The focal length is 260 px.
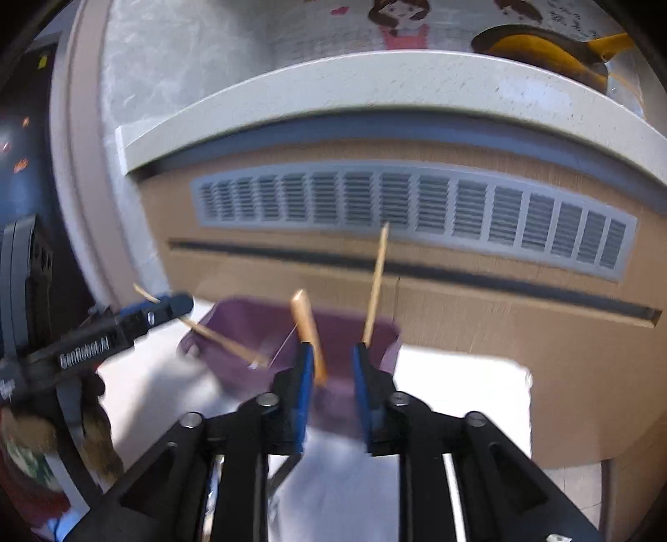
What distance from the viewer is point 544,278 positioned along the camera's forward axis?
0.204 meters

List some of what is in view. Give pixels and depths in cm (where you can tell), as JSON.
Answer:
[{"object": "holder", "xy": [250, 334], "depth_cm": 28.2}, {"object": "slanting stick", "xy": [225, 342]}]

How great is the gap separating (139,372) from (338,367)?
303mm

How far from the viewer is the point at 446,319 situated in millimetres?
282

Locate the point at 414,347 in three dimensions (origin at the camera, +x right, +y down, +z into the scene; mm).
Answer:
(109, 85, 319)

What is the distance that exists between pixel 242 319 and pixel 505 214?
11.59 inches

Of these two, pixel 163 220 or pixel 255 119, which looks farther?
pixel 163 220

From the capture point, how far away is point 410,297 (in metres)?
0.289

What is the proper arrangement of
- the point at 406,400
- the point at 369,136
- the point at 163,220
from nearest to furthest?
1. the point at 406,400
2. the point at 369,136
3. the point at 163,220

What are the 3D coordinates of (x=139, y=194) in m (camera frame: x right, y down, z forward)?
(-0.401, -0.184, 0.400)

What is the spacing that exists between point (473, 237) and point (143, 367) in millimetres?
468

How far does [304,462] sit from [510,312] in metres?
0.271

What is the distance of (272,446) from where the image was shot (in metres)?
0.067

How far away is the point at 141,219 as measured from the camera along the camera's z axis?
420 millimetres

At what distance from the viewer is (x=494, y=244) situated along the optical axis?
215mm

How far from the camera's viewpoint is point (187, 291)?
0.488m

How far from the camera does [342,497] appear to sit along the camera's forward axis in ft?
0.548

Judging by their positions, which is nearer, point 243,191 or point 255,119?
point 255,119
